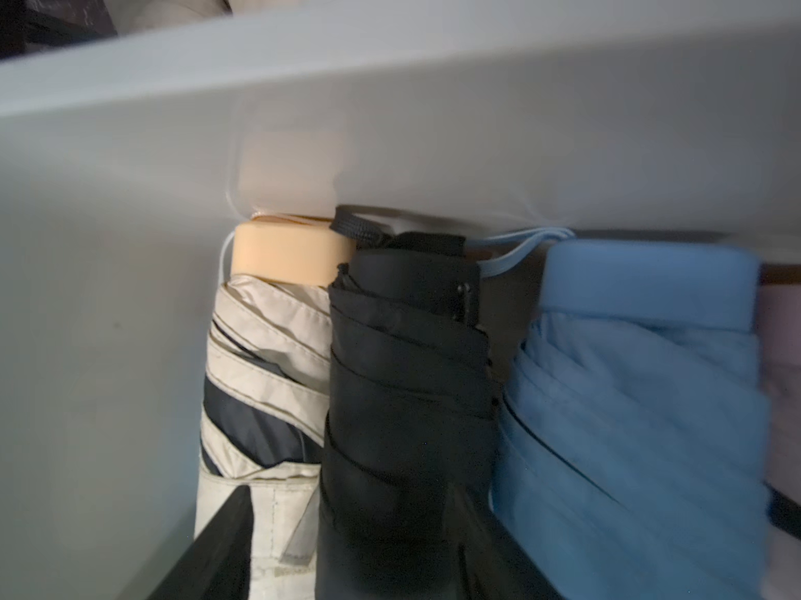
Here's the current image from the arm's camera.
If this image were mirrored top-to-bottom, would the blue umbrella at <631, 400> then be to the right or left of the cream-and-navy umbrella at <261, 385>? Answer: right
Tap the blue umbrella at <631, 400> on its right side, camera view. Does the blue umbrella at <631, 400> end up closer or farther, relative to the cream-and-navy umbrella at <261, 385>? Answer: closer
